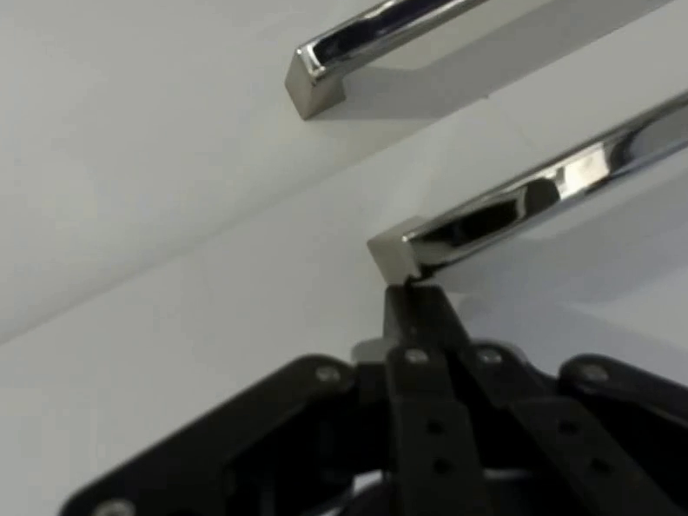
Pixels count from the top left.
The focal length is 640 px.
Q1. Estimate the extra distance from the camera to pixel column 459, row 25 compared with pixel column 595, row 168. Answer in centimetres. Number only.
A1. 6.3

Q2. Work out how far pixel column 666, row 356 is from the camera's viewpoint. Answer in centimetres. Number only.
A2. 19.4

Q3. Is pixel column 7, row 364 more than 28cm from where the picture was taken? Yes or no?
A3. No

Q4. I'm trying to tell which is farther from the camera, pixel column 305, row 342 or pixel column 358, row 128.
A4. pixel column 358, row 128

Q5. Distance from pixel column 358, row 128 to pixel column 513, row 52 in centimetres? Number only.
A5. 5.8

Q6. i need the depth for pixel column 513, row 52
Answer in centimetres. Number only.
A6. 21.8

Q7. Any idea how far pixel column 305, row 342 is from pixel column 459, row 25 in centimetres? Number only.
A7. 11.9

